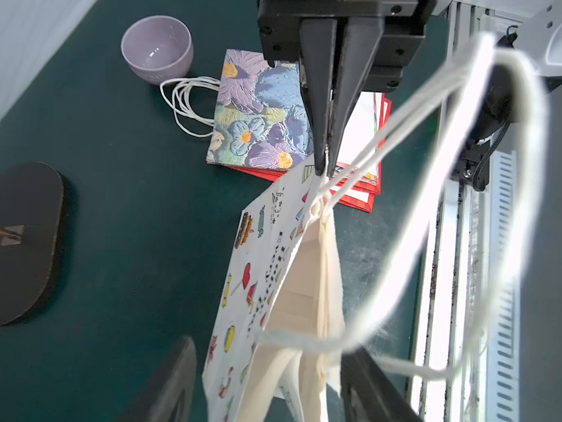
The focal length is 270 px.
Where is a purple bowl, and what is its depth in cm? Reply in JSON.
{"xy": [156, 45], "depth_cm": 48.2}
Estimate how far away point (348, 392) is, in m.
0.087
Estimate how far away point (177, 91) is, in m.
0.468
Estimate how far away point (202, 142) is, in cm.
45.0
